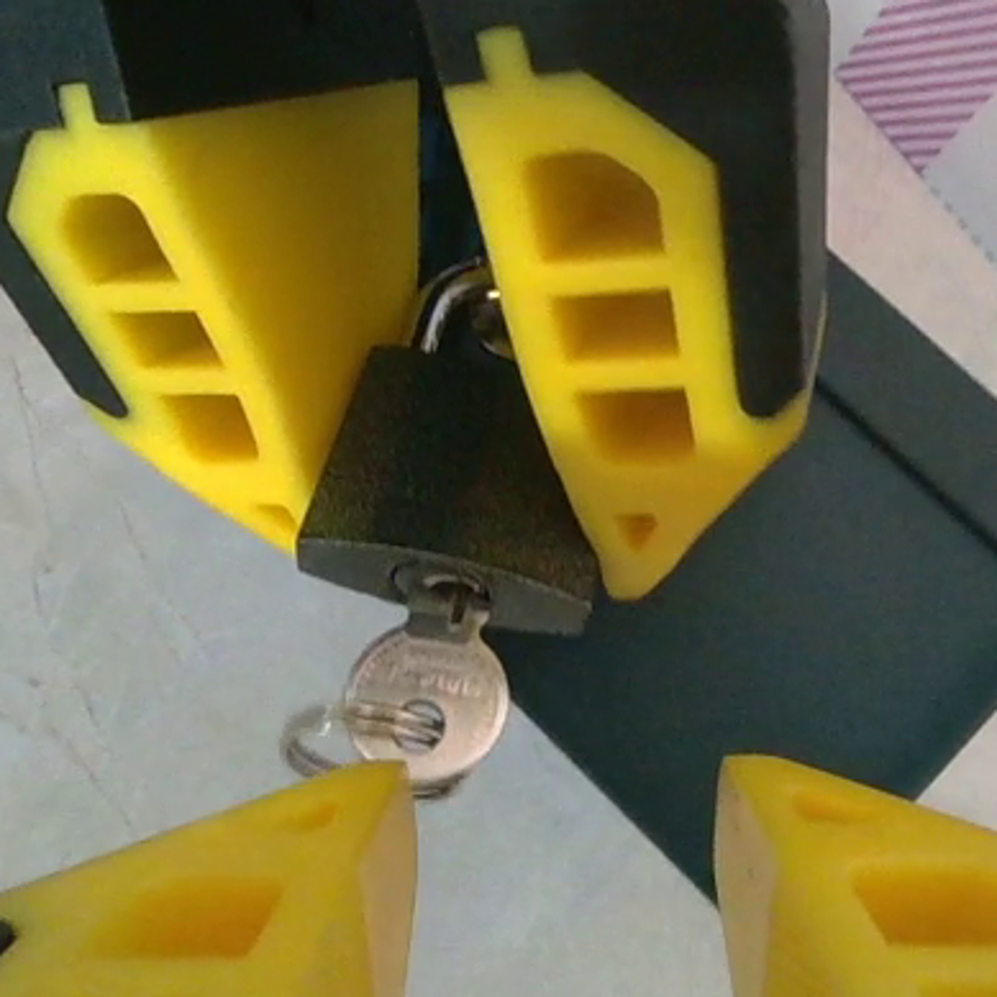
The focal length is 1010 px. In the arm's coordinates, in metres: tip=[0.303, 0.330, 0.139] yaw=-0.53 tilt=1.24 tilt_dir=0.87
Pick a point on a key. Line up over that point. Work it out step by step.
Key: pixel (429, 700)
Where the gripper would land: below the image
Gap right in the image ≈ -0.012 m
Gap up in the image ≈ 0.011 m
Image right, in the arm's axes = (cos(yaw), sin(yaw)) = (cos(-0.53), sin(-0.53)) = (0.863, -0.506)
Image up, in the arm's axes = (-sin(yaw), cos(yaw)) = (0.506, 0.863)
Move = gap right × image right + gap up × image up = -0.012 × (0.863, -0.506) + 0.011 × (0.506, 0.863) = (-0.005, 0.016) m
New position = tip + move = (0.303, 0.330) + (-0.005, 0.016) = (0.298, 0.346) m
Distance to move = √((-0.005)² + 0.016²) = 0.017 m
Lined up before moving (within 0.02 m)? 0.017 < 0.02, so yes
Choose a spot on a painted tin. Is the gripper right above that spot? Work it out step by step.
Painted tin: pixel (844, 585)
Where the gripper would land: below the image
Gap right in the image ≈ 0.041 m
Gap up in the image ≈ 0.037 m
Image right, in the arm's axes = (cos(yaw), sin(yaw)) = (cos(-0.53), sin(-0.53)) = (0.863, -0.506)
Image up, in the arm's axes = (-sin(yaw), cos(yaw)) = (0.506, 0.863)
Move = gap right × image right + gap up × image up = 0.041 × (0.863, -0.506) + 0.037 × (0.506, 0.863) = (0.054, 0.011) m
New position = tip + move = (0.303, 0.330) + (0.054, 0.011) = (0.357, 0.341) m
Distance to move = √(0.054² + 0.011²) = 0.055 m
Lined up (within 0.02 m)? 0.055 ≥ 0.02, so no
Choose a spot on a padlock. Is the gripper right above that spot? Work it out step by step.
Padlock: pixel (439, 488)
Where the gripper would land: below the image
Gap right in the image ≈ -0.016 m
Gap up in the image ≈ 0.031 m
Image right, in the arm's axes = (cos(yaw), sin(yaw)) = (cos(-0.53), sin(-0.53)) = (0.863, -0.506)
Image up, in the arm's axes = (-sin(yaw), cos(yaw)) = (0.506, 0.863)
Move = gap right × image right + gap up × image up = -0.016 × (0.863, -0.506) + 0.031 × (0.506, 0.863) = (0.002, 0.035) m
New position = tip + move = (0.303, 0.330) + (0.002, 0.035) = (0.305, 0.365) m
Distance to move = √(0.002² + 0.035²) = 0.035 m
Lined up (within 0.02 m)? 0.035 ≥ 0.02, so no
